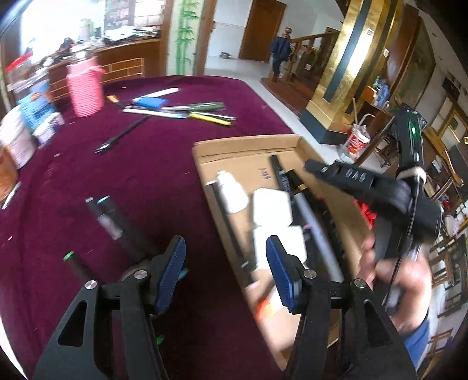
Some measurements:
Which side should I shove the blue eraser from, left or right, so it slides out of the frame across the closer side edge? -> right
To reach the pink knitted holder seen at x=85, y=89 from the image centre, should the gripper move towards or away from the image's right edge? -> away from
Compared with the white dropper bottle seen at x=231, y=191, does the blue eraser need the focus ring turned more toward minimum focus? -> no
